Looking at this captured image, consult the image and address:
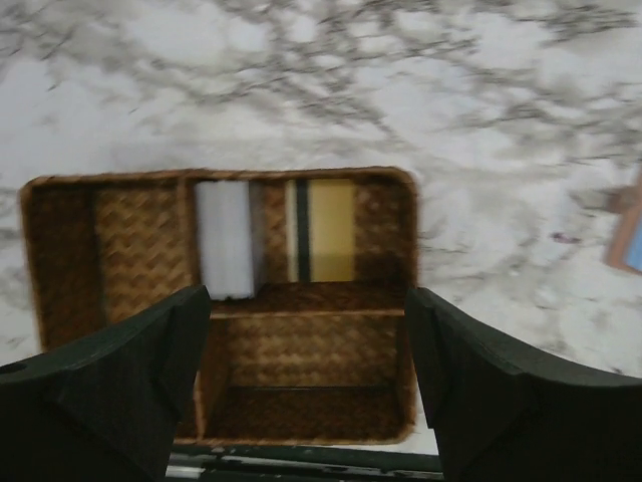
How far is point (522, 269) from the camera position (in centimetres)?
33.2

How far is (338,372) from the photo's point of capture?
0.345 metres

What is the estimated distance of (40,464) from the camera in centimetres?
6.5

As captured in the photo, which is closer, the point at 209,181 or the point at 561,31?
the point at 209,181

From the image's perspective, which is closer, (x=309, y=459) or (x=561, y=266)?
(x=561, y=266)

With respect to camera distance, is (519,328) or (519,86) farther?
(519,328)

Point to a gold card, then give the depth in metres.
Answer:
[330,229], 0.326 metres

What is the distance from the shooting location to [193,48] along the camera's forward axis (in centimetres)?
31.2

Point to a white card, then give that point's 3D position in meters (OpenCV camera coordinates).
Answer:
[226, 240], at (-0.068, -0.004, 0.274)

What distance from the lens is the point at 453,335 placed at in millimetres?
99

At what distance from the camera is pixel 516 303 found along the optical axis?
1.104ft

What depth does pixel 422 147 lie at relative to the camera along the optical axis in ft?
1.044

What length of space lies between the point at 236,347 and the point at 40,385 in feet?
0.958

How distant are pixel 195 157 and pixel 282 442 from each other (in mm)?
231

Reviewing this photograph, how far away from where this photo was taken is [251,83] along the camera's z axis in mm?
314

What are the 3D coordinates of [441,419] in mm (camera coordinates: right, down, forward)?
(33, 49, 110)

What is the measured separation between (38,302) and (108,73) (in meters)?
0.187

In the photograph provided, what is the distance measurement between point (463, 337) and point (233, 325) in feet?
0.906

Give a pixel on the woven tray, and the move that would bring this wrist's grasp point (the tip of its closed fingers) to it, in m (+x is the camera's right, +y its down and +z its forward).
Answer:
(406, 250), offset (0.068, -0.015, 0.143)

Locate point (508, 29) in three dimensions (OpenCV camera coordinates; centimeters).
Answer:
(14.3, -16.8, 30.3)
